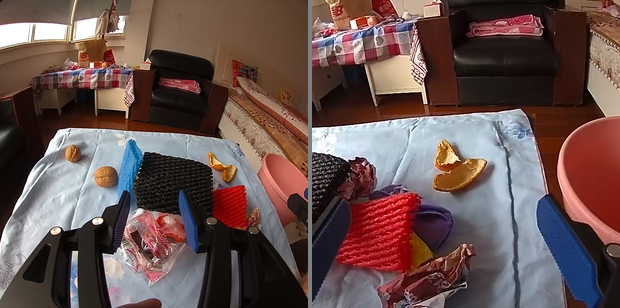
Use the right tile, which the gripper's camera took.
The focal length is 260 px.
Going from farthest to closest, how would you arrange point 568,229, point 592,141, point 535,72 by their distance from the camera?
point 535,72 → point 592,141 → point 568,229

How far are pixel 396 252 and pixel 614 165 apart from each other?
309mm

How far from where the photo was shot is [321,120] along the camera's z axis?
1602 millimetres

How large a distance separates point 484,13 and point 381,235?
1704 millimetres

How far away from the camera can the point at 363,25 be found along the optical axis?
1.494 m

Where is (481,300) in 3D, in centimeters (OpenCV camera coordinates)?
(1.4, 11.5, 18.0)

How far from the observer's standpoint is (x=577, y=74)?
1.273m

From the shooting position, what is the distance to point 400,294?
176 millimetres

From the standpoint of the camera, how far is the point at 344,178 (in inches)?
8.69

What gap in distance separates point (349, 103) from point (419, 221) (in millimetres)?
1773

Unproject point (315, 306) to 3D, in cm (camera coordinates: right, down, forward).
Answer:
(-12.7, 13.9, 17.4)

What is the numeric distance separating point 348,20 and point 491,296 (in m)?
1.913

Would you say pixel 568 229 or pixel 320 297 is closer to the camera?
pixel 568 229

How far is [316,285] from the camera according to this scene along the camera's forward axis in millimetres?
71

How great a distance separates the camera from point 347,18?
152.3cm

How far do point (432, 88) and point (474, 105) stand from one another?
25.8cm

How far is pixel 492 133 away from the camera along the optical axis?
1.141ft

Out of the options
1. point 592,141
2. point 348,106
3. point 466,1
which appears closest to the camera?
point 592,141

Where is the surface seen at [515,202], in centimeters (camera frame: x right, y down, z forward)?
(5.1, 4.9, 25.8)

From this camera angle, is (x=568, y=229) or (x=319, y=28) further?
(x=319, y=28)

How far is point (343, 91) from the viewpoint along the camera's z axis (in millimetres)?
1968

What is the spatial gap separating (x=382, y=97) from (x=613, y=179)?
5.503 ft

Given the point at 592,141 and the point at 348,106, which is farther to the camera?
the point at 348,106
